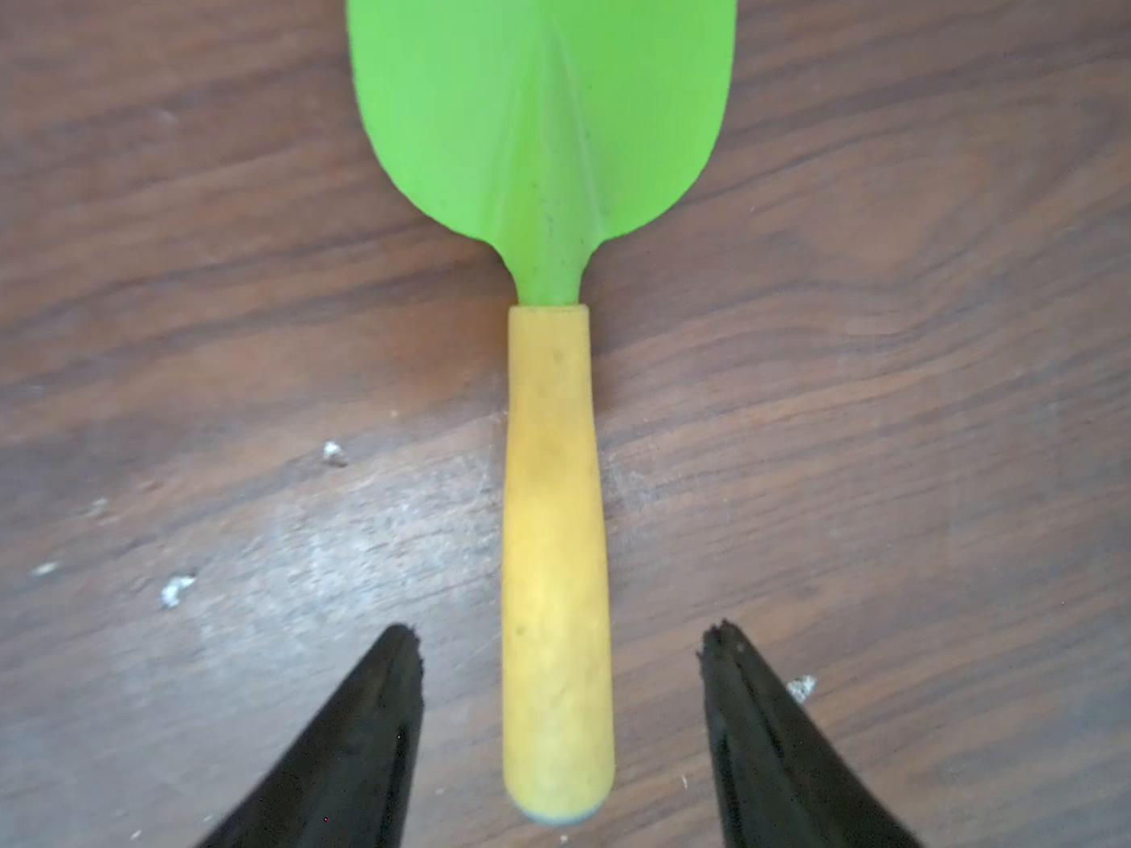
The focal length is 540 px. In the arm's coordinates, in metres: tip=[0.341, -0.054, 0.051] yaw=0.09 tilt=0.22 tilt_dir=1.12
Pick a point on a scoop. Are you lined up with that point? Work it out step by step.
Scoop: pixel (540, 6)
Going straight down, the gripper lands at: (547, 609)
Error right in the image ≈ 0.000 m
Error up in the image ≈ 0.106 m
Image right, in the arm's axes = (cos(yaw), sin(yaw)) = (cos(0.09), sin(0.09)) = (0.996, 0.090)
Image up, in the arm's axes = (-sin(yaw), cos(yaw)) = (-0.090, 0.996)
Move = error right × image right + error up × image up = 0.000 × (0.996, 0.090) + 0.106 × (-0.090, 0.996) = (-0.010, 0.106) m
Target = tip + move = (0.341, -0.054) + (-0.010, 0.106) = (0.331, 0.052) m
Distance to move = √((-0.010)² + 0.106²) = 0.106 m
Lined up (within 0.02 m)? 0.106 ≥ 0.02, so no
